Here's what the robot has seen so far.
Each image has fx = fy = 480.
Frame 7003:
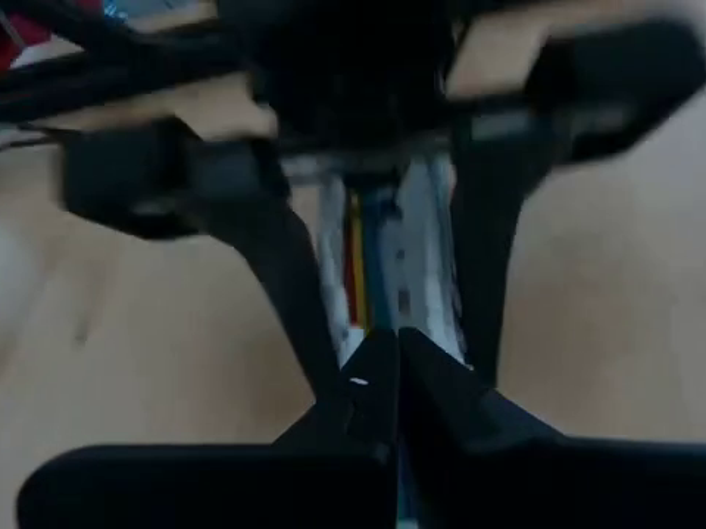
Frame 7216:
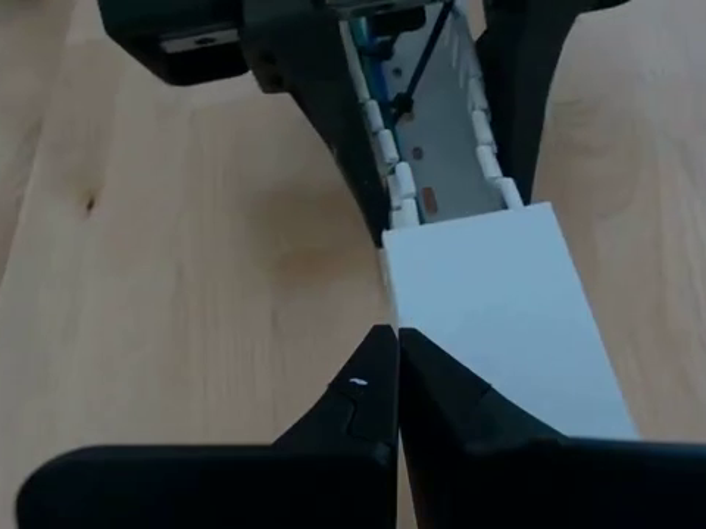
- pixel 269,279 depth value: 19.6 cm
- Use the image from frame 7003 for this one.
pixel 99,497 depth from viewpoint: 3.7 cm
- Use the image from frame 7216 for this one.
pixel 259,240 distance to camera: 20.4 cm
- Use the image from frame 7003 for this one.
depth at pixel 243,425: 17.8 cm
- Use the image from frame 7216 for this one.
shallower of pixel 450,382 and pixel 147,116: pixel 450,382
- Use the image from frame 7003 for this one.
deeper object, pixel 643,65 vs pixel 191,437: pixel 191,437
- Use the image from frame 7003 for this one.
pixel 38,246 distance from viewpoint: 27.9 cm
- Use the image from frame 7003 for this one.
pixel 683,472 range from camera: 3.6 cm
